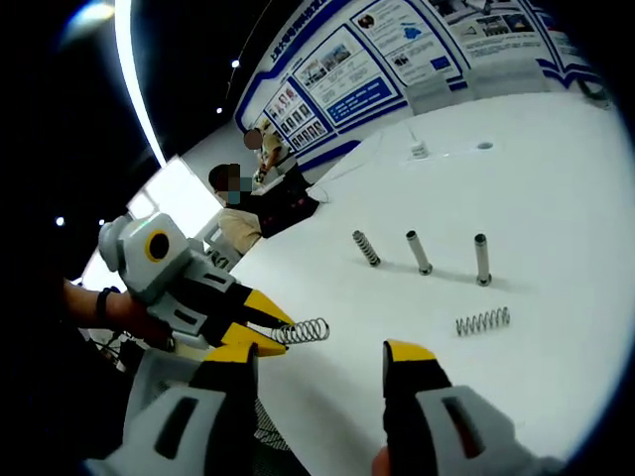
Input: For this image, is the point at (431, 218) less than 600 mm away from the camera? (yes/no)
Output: yes
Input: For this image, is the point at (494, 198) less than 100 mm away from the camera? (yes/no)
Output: no
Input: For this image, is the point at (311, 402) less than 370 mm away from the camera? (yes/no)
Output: yes
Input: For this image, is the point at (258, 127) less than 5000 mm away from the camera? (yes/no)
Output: yes
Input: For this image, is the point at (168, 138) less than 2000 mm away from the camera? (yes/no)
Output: no
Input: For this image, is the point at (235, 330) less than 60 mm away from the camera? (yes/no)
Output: no
